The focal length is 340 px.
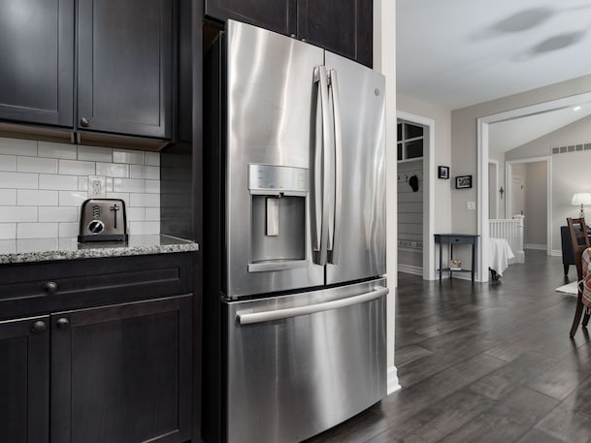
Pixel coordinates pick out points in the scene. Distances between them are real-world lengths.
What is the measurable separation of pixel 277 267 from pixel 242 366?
41cm

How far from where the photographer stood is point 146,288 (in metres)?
1.32

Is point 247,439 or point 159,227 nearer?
point 247,439

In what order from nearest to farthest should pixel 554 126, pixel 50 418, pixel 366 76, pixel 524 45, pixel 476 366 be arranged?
1. pixel 50 418
2. pixel 366 76
3. pixel 476 366
4. pixel 524 45
5. pixel 554 126

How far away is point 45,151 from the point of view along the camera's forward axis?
1666 mm

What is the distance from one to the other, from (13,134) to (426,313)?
142 inches

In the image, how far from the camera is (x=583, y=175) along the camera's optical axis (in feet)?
26.7

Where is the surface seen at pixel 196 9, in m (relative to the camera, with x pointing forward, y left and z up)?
(1.42, 0.41, 0.88)

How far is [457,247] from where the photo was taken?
222 inches

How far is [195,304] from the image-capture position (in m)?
1.43

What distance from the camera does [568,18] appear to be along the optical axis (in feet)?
10.4

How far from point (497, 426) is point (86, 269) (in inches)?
77.6

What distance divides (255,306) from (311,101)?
909 millimetres

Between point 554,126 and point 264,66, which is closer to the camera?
point 264,66

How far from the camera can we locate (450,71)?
14.2 ft

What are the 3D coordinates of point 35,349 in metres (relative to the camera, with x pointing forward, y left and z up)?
(1.13, 0.86, -0.42)

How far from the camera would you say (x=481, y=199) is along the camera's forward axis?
5355 millimetres

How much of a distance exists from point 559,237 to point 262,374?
387 inches

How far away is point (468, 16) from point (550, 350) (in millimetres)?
2934

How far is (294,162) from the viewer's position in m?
1.47

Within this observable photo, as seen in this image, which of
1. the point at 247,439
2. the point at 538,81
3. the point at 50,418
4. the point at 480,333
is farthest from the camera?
the point at 538,81

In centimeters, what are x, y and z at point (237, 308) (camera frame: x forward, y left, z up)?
(135, 23, -34)

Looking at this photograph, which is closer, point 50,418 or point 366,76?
point 50,418
